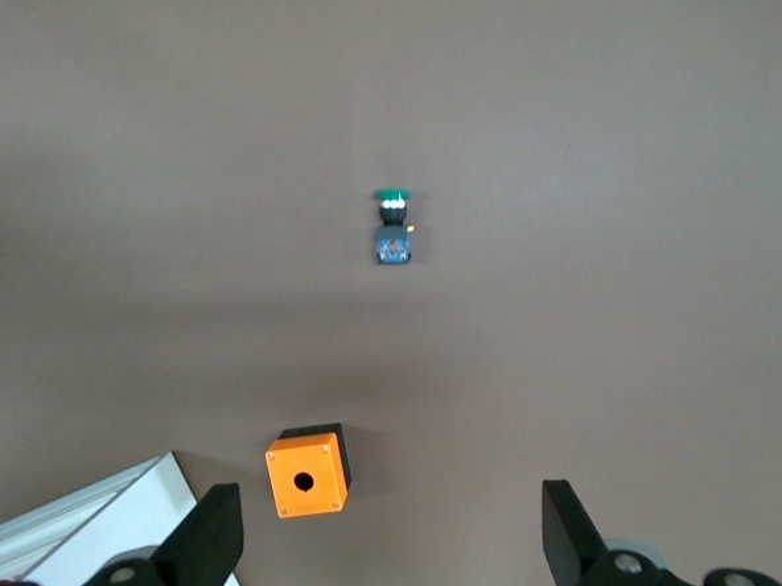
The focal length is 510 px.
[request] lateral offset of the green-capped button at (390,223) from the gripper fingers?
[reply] left: 24 millimeters
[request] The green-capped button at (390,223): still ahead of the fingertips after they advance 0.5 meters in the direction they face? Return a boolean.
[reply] false
